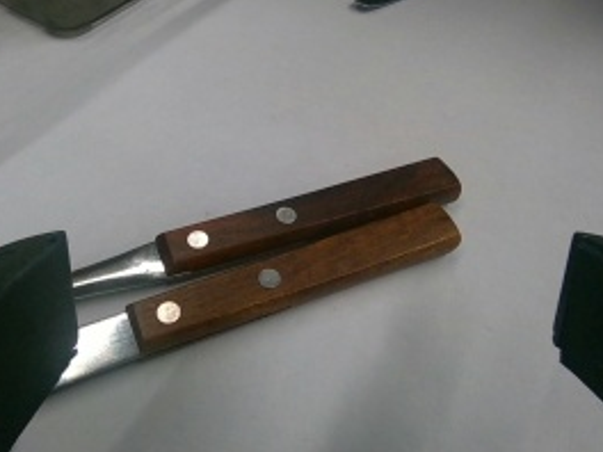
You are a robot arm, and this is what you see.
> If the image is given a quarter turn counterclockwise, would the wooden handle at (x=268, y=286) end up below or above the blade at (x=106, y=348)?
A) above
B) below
A
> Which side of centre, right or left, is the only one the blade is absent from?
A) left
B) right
B
